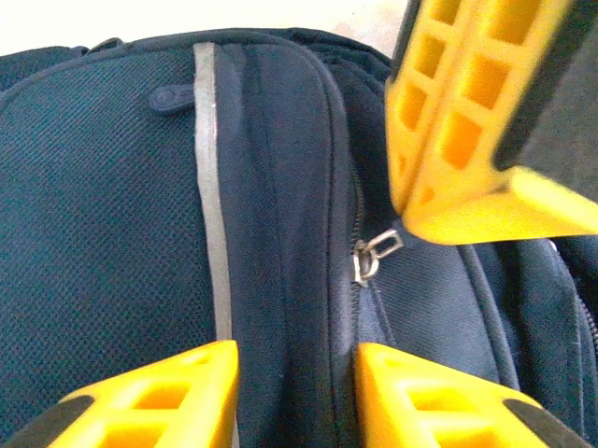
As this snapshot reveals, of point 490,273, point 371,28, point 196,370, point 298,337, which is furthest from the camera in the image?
point 371,28

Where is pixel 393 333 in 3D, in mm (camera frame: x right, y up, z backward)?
(30, -31, -108)

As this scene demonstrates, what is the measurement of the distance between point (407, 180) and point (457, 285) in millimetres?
44

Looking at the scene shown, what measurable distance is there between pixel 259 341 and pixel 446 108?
0.078 m

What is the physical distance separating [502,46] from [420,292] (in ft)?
0.234

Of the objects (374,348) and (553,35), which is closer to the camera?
(553,35)

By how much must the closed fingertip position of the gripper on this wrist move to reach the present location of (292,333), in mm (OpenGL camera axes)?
(-1, 4, -10)

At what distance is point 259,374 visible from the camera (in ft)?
0.343

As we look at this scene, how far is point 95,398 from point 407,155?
0.084 m

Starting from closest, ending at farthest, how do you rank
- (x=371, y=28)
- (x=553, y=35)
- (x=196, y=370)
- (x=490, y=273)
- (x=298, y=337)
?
(x=553, y=35), (x=196, y=370), (x=298, y=337), (x=490, y=273), (x=371, y=28)

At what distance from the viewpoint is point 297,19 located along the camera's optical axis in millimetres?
267

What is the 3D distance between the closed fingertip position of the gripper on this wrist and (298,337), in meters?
0.009

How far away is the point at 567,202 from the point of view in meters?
0.062

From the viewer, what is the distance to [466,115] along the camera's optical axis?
71mm

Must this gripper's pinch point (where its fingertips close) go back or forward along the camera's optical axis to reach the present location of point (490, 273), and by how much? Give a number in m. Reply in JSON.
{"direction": "forward", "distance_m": 0.029}

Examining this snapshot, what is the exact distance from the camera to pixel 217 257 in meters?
0.115

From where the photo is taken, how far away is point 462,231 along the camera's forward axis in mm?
85

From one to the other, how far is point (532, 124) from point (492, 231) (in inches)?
1.18

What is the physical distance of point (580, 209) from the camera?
0.064 meters

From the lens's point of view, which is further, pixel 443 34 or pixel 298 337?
pixel 298 337

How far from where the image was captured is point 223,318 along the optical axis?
0.361 ft

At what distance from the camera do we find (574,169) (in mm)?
59

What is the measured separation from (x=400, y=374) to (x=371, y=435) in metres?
0.018

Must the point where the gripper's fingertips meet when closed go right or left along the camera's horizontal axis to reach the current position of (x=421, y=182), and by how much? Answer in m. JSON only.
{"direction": "right", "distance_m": 0.030}

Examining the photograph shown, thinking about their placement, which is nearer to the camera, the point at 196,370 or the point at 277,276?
the point at 196,370

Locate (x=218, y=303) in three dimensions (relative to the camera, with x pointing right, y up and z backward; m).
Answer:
(-0.023, -0.023, -0.112)

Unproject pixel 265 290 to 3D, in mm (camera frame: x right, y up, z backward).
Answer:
(-8, -19, -113)
